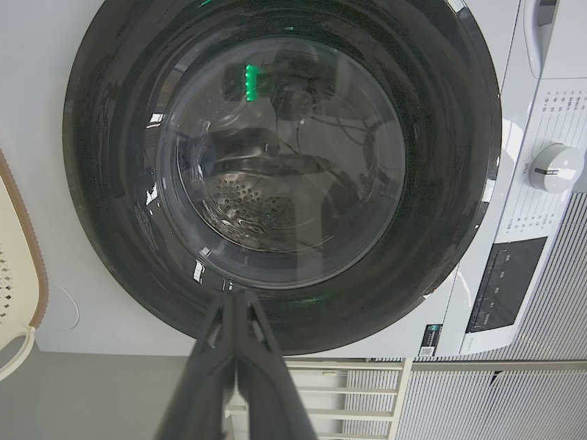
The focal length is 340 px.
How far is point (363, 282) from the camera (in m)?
0.40
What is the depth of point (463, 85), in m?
0.30
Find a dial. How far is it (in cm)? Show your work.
Position in the image: (557, 167)
Edge pixels: (548, 191), (564, 145)
Size in pixels = sqrt((564 - 548)^2 + (191 - 145)^2) = 49 px
Real size: about 4.7 cm
Distance from the camera = focal length * real size / size in pixels = 340 * 4.7 / 49 = 32.6 cm
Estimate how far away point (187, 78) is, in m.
0.35
